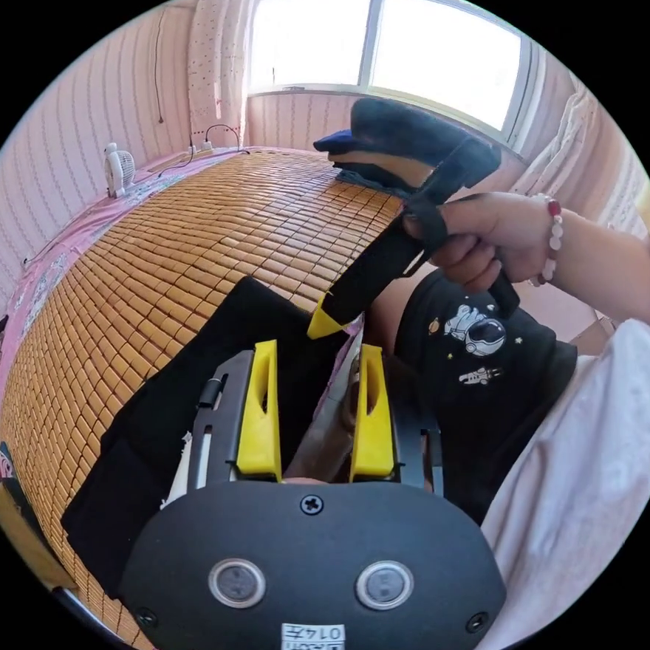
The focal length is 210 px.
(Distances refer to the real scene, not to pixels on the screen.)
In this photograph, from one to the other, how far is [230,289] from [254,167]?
706 millimetres

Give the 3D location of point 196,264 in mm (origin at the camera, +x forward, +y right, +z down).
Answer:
(343, -240, -119)

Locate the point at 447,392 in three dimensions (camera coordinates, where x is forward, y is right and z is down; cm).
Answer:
(17.9, 12.2, 6.5)

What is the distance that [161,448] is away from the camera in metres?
0.162

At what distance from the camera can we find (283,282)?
329mm

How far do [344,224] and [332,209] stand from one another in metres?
0.081

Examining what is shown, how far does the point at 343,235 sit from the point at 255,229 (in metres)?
0.190

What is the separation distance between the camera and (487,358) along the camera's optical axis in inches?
6.47

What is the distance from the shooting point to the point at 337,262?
1.212ft

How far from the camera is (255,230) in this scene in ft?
1.350

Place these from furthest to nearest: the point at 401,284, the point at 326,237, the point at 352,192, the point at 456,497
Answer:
the point at 352,192 > the point at 326,237 > the point at 401,284 > the point at 456,497

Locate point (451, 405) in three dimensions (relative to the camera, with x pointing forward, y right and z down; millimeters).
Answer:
(170, 123, 75)

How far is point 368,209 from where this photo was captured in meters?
0.506

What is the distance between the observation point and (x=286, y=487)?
0.045 metres

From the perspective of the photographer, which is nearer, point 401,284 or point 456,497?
point 456,497

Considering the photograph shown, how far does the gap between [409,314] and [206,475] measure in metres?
0.265

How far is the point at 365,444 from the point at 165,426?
0.238 m

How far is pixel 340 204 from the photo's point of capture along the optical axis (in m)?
0.508

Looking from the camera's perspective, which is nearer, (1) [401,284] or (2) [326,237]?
(1) [401,284]

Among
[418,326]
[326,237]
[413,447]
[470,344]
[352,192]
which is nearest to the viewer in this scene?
[413,447]

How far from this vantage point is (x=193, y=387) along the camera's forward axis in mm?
208

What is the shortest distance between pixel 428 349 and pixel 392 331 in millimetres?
74
